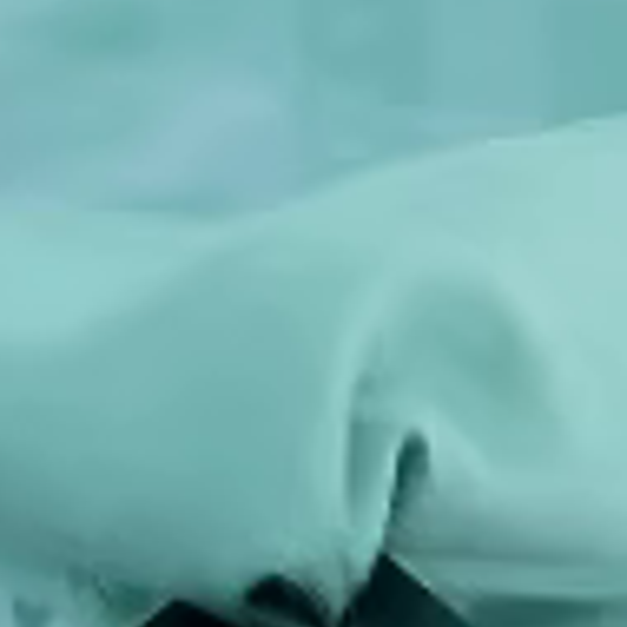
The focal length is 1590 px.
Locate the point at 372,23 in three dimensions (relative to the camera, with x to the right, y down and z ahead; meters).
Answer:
(0.014, -0.071, 0.388)

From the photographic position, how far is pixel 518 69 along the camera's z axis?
0.412 meters

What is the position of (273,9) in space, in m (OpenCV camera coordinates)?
(-0.009, -0.071, 0.372)

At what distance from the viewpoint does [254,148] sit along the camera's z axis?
14.33 inches

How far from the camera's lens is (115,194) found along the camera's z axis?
342mm

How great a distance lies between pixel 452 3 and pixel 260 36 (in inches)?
2.35

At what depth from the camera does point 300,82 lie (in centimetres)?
37.3

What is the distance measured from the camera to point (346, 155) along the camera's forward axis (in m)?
0.378

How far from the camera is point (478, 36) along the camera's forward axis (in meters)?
0.406

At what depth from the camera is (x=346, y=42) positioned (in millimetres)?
382

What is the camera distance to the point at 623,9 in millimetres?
437

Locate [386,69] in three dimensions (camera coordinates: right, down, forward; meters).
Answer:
(0.018, -0.060, 0.388)

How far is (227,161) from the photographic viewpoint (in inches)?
14.14
